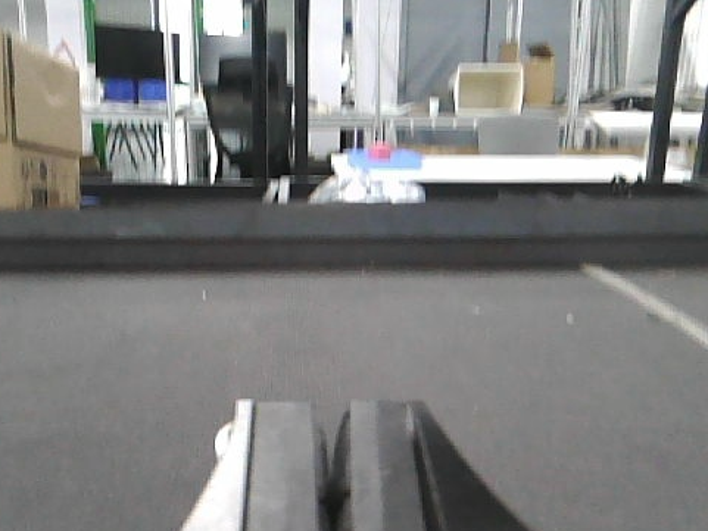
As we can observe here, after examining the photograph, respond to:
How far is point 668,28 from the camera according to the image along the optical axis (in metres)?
1.909

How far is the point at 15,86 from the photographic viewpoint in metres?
0.926

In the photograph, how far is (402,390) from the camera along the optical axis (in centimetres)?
60.4

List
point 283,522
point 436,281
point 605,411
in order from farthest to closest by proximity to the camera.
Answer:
point 436,281 > point 605,411 > point 283,522

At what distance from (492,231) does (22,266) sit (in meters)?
0.620

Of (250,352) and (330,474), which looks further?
(250,352)

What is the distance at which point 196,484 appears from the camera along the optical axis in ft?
1.526

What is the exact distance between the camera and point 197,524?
0.296 feet

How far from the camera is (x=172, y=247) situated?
37.28 inches

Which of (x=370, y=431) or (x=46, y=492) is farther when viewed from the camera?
(x=46, y=492)

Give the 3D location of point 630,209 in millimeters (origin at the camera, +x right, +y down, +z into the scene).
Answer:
(372, -76, 997)

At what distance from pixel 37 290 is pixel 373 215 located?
0.427 m

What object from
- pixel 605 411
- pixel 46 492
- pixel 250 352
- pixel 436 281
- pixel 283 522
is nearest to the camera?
pixel 283 522

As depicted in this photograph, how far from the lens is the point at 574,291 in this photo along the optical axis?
854 mm

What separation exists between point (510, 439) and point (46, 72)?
825 mm

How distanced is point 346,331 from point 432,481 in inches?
24.98

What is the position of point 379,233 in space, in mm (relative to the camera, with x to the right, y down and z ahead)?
(34, -44, 975)

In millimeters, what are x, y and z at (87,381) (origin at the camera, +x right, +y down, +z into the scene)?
(-226, 99, 614)

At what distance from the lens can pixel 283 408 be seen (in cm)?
11.1

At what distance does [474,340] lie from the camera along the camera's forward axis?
27.93 inches

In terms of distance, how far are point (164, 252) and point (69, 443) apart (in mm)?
461

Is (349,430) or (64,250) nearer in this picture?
(349,430)

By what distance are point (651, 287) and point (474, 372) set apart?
35.1cm
